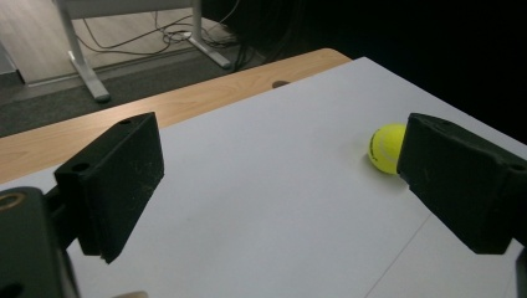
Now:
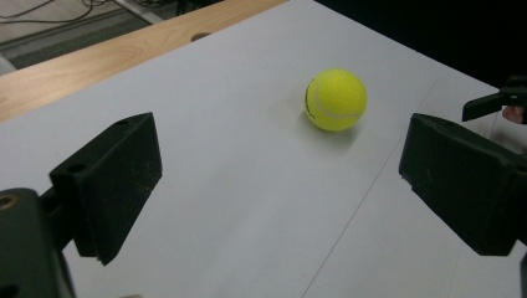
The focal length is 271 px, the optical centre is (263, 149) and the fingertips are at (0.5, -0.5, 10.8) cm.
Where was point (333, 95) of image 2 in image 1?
[395, 143]
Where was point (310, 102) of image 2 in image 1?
[374, 148]
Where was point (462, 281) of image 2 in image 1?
out of view
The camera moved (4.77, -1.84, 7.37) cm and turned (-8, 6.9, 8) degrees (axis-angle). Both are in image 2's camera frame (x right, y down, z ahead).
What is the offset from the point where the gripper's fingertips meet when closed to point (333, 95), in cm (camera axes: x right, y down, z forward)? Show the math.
Same point in image 1: (395, 143)
Lens distortion: small, but the point shifts too little to triangulate reliably
Estimated depth ≈ 26.7 cm
Right of the camera = (x - centre x) * depth / focal length = (333 - 263) * 26.7 / 271 = 6.9 cm
Down from the camera = (y - centre y) * depth / focal length = (95 - 149) * 26.7 / 271 = -5.3 cm
Offset = (right, down, depth) - fingertips = (6.9, -5.3, 26.7) - (0.5, -0.5, 10.8) = (6.4, -4.8, 15.9) cm
Is that point where the fingertips would close? no
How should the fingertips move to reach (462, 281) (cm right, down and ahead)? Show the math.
Same point in image 1: out of view, so can't triangulate
Estimated depth ≈ 22.5 cm
Right of the camera ≈ 16.8 cm
Down from the camera ≈ 11.1 cm
Offset = (right, down, depth) - fingertips = (16.8, 11.1, 22.5) - (0.5, -0.5, 10.8) = (16.3, 11.6, 11.7) cm
Is that point where the fingertips would close? no
